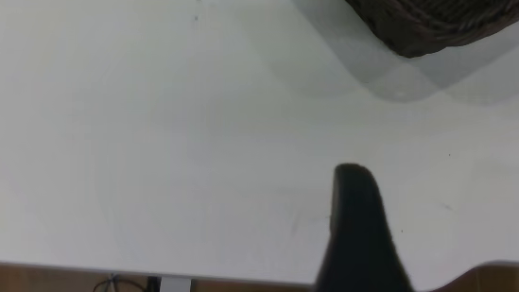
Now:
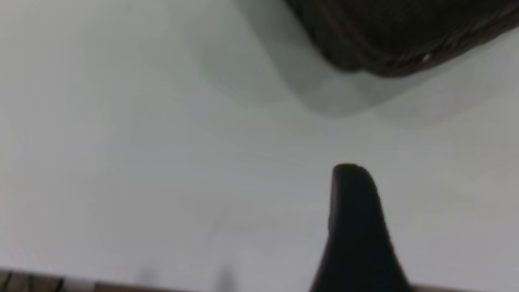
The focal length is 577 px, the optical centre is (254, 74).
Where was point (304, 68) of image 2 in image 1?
[366, 57]
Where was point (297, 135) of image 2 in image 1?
[365, 121]
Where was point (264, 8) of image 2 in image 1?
[321, 5]
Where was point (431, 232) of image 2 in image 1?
[516, 209]
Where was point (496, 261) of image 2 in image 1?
out of view
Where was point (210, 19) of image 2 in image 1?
[269, 19]
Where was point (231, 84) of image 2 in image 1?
[294, 78]
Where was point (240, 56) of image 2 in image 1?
[301, 50]
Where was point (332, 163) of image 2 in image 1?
[403, 146]
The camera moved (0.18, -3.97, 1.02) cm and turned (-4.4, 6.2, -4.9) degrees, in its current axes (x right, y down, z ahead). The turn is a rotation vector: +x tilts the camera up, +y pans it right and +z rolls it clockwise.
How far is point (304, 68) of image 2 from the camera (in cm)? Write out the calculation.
Match in image 1: (366, 57)
Lens distortion: small
Without the rotation = (366, 57) rotated by (4.4, -6.2, 4.9) degrees = (306, 20)
Parallax in y = 20 - 68 = -48 px
Pixels from centre = 20 - 74 = -54 px
Depth = (focal length · move down - pixels from centre · move ahead) / parallax = (577 · (-3.97) - (-54) · 1.02) / (-48) = (-2290.69 - (-55.08)) / (-48) = -2235.61 / (-48) = 46.6 cm
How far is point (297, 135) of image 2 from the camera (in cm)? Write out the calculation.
Match in image 1: (365, 121)
Lens distortion: small
Without the rotation = (365, 121) rotated by (4.4, -6.2, 4.9) degrees = (299, 83)
Parallax in y = 83 - 135 = -52 px
Pixels from centre = 83 - 74 = 9 px
Depth = (focal length · move down - pixels from centre · move ahead) / parallax = (577 · (-3.97) - 9 · 1.02) / (-52) = (-2290.69 - 9.18) / (-52) = -2299.87 / (-52) = 44.2 cm
